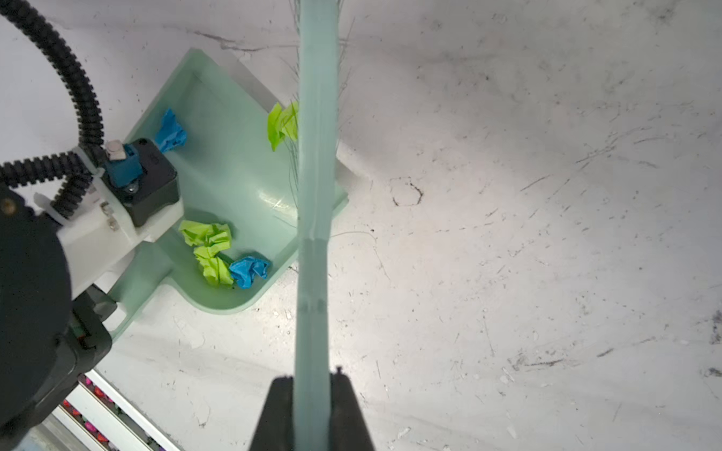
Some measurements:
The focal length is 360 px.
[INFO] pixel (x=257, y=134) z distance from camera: 257 millimeters
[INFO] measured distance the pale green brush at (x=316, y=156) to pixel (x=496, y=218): 205 millimeters
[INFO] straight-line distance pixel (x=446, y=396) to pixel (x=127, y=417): 264 millimeters
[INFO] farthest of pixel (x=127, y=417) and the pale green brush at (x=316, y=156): Pixel (x=127, y=417)
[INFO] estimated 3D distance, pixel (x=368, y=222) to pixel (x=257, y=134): 102 millimeters
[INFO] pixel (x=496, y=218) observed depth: 267 millimeters
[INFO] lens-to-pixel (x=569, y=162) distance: 261 millimeters
